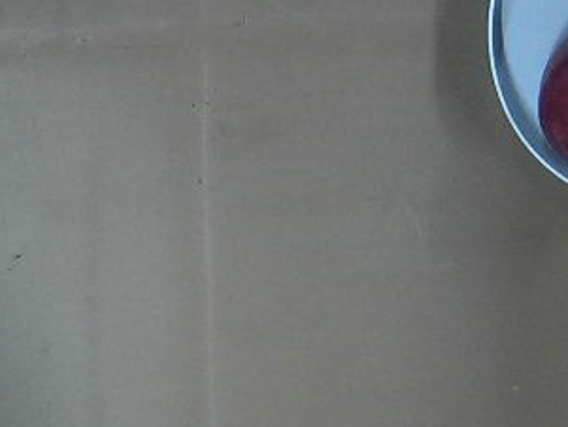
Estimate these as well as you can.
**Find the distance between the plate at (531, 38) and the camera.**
443 millimeters.

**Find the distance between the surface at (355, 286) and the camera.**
463 millimeters.

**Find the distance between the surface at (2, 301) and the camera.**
437 millimeters.

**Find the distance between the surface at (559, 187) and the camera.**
467 millimeters.

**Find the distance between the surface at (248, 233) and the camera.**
448 millimeters.

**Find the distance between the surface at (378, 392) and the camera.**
478 millimeters.

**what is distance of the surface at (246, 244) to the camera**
450 millimeters.

